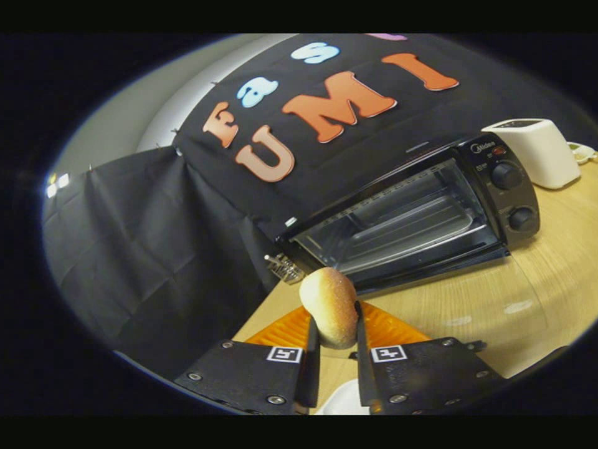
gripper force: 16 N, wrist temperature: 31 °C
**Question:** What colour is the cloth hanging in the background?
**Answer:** The cloth is black.

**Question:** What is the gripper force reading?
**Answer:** 16 N

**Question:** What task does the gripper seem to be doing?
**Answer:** Picking up or moving food

**Question:** What's the distance between point (x=199, y=104) and the bread roll at (x=329, y=306)?
**Answer:** 121.5 centimeters.

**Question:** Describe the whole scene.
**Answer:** A gripper with two fingers holds a bread roll above a light wooden table. A black toaster oven stands on the table, with a white object to its right. Dark fabric hangs behind, with large colourful letters on it.

